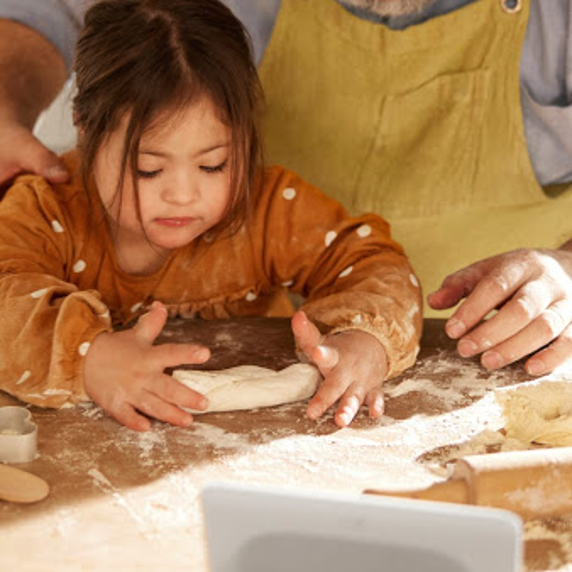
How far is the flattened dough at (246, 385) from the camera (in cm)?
125.9
